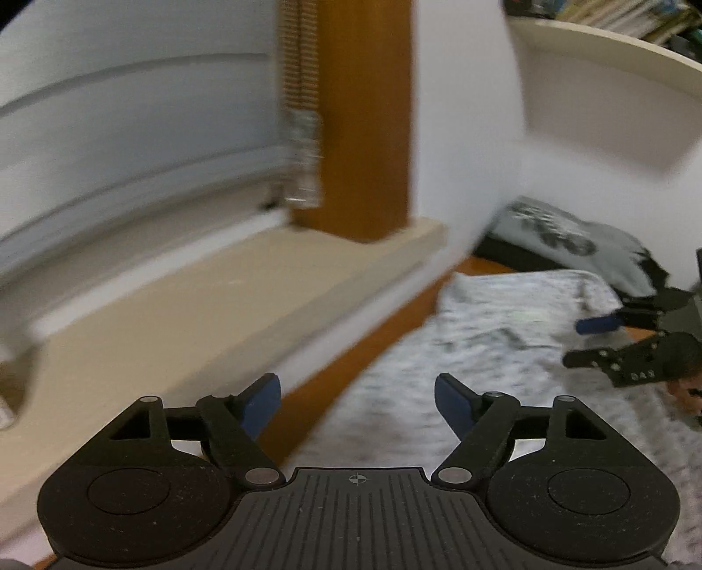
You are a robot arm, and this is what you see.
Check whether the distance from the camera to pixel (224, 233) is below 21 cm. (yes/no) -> No.
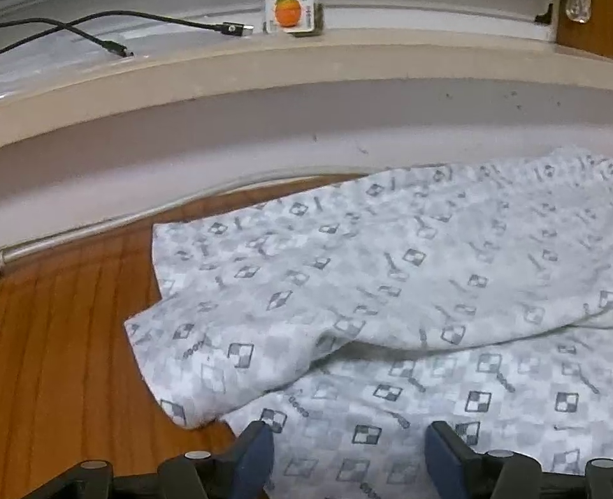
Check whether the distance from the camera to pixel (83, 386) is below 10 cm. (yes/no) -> No.
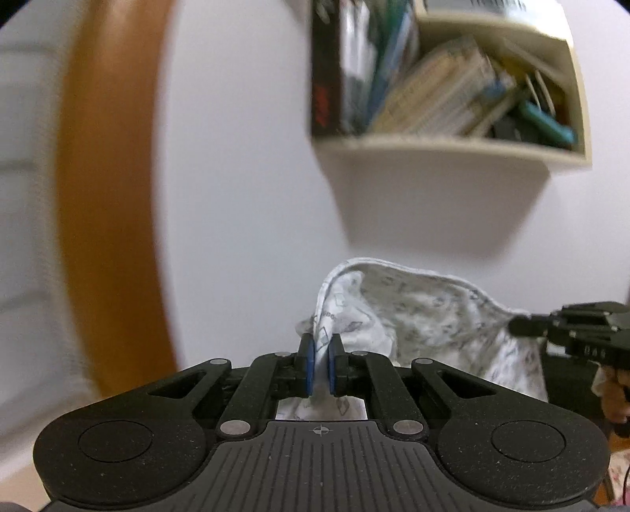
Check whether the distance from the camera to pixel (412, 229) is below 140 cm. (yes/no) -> Yes.
